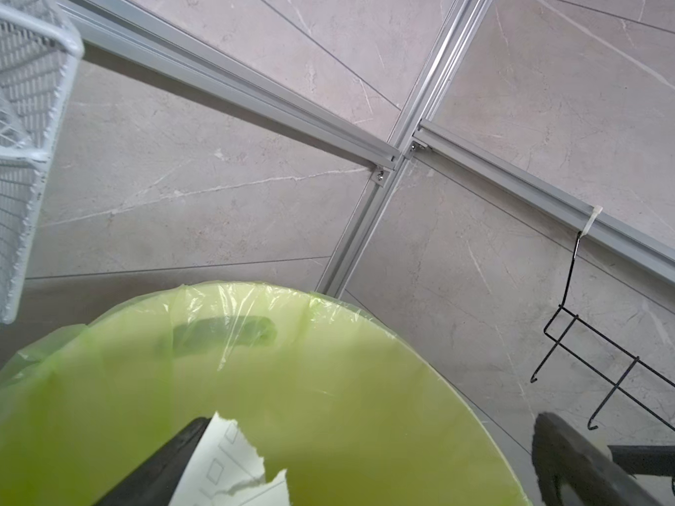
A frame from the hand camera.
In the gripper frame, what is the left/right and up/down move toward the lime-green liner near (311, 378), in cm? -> Left 5.4 cm, then down 13.1 cm.
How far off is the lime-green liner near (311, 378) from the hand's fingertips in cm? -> 20.3 cm.
